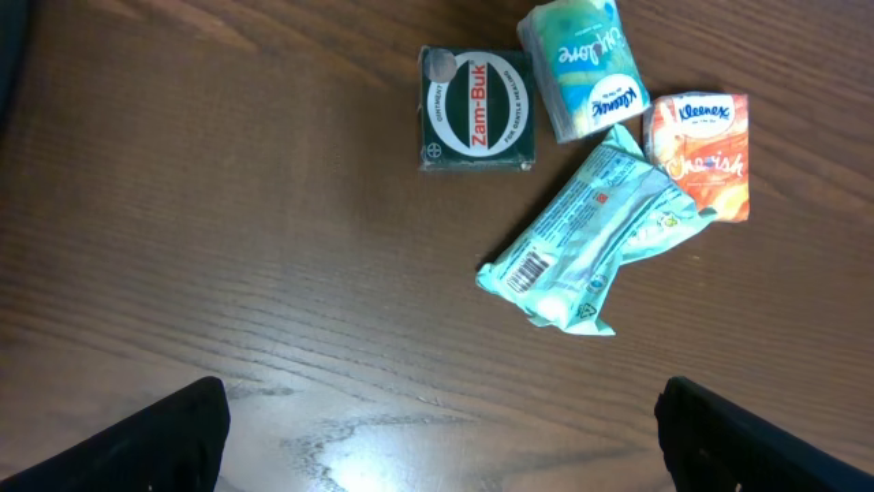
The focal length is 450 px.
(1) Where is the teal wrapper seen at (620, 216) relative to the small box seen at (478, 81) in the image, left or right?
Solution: Right
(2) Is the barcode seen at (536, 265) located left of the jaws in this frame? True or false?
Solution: False
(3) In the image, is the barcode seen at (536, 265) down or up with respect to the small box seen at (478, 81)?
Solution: Down
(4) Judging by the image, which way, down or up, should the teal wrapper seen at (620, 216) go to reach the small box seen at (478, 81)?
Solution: Up
